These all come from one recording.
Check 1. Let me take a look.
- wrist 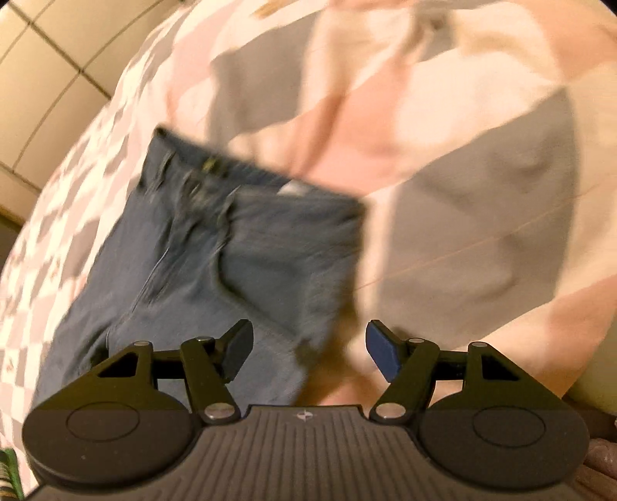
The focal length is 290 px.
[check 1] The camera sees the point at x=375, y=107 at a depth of 7.4 inches.
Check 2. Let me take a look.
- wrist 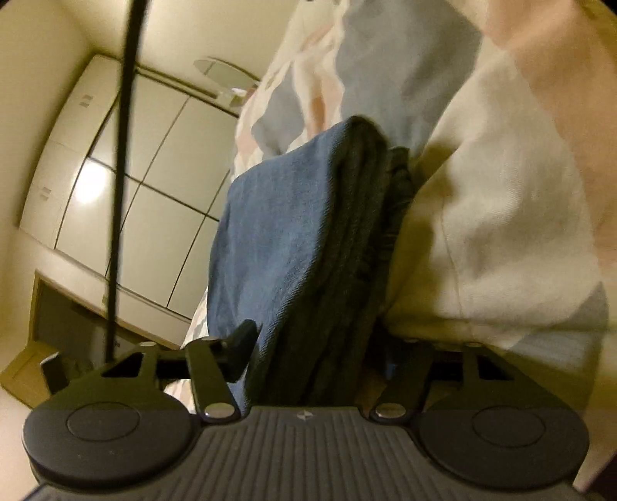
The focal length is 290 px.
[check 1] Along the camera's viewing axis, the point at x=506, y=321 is 5.6 inches out.
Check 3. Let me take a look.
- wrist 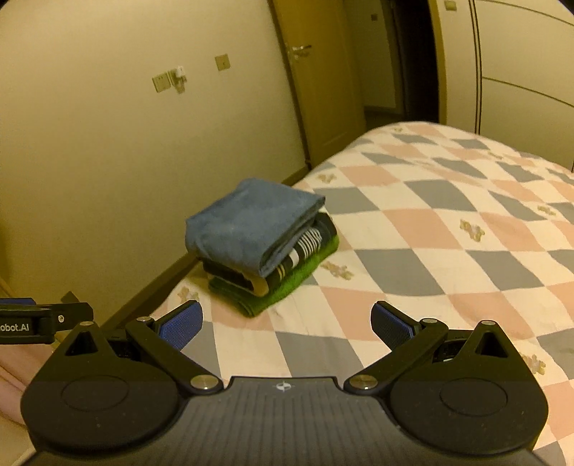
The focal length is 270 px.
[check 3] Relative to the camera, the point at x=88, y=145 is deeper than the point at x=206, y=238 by 15.9 inches.
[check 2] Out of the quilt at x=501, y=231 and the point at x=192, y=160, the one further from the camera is the point at x=192, y=160.
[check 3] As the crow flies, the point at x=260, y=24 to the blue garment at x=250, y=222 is 62.1 inches.
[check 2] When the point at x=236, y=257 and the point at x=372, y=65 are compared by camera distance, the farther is the point at x=236, y=257.
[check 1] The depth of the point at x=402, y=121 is 6.6 inches.
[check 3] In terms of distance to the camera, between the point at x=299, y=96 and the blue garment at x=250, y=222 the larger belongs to the point at x=299, y=96.
